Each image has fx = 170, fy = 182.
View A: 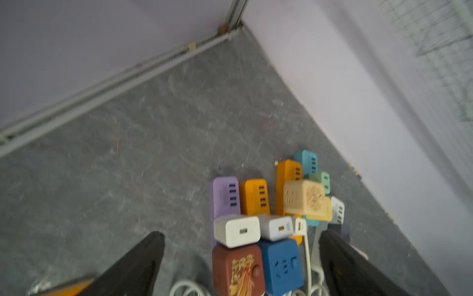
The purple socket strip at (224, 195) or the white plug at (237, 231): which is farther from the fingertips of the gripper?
purple socket strip
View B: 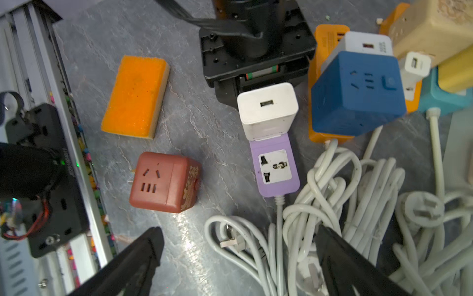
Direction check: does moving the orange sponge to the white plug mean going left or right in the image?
right
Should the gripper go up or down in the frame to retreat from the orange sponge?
down
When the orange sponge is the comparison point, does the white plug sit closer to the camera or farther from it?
closer
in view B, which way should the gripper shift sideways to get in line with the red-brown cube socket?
left
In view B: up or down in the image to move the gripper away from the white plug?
down
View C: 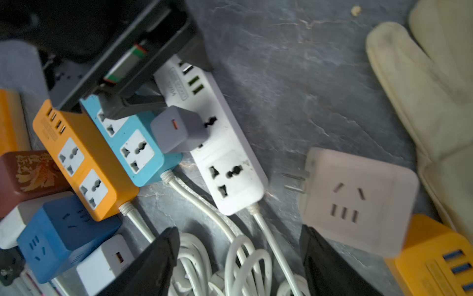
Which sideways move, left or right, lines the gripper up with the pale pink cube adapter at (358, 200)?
right
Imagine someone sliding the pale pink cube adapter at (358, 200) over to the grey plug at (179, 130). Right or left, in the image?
left
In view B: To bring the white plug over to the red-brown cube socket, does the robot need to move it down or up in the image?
down
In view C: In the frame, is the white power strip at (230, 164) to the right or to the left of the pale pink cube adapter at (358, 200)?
left
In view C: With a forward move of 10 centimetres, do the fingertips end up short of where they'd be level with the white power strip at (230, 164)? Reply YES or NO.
NO.
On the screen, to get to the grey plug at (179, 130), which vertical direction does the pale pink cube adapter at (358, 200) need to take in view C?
up
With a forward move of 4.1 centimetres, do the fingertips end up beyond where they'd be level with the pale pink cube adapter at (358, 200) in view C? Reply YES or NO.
YES.
